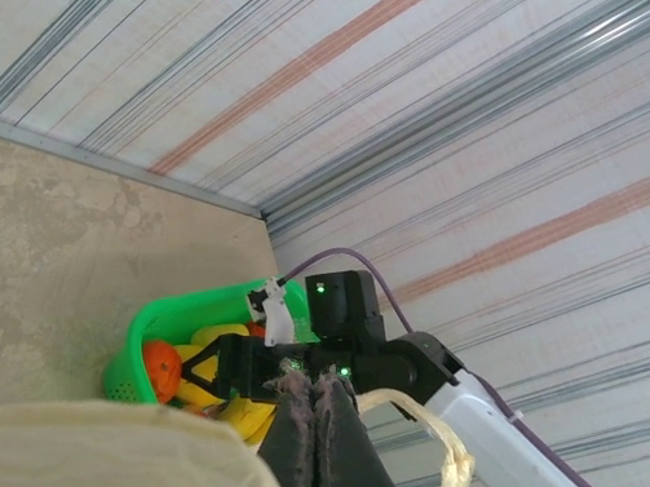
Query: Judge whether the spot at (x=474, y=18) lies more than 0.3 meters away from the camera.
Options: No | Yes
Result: Yes
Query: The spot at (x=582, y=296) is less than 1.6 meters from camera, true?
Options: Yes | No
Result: Yes
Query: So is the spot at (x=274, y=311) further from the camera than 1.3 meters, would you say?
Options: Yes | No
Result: No
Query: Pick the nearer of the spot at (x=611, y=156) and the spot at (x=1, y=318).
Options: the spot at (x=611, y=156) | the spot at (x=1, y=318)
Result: the spot at (x=1, y=318)
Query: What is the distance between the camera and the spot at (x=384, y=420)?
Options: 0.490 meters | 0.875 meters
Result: 0.875 meters
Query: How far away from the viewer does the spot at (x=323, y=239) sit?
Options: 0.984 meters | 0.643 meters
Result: 0.984 meters
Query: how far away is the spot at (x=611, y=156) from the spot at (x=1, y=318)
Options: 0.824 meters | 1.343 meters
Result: 0.824 meters
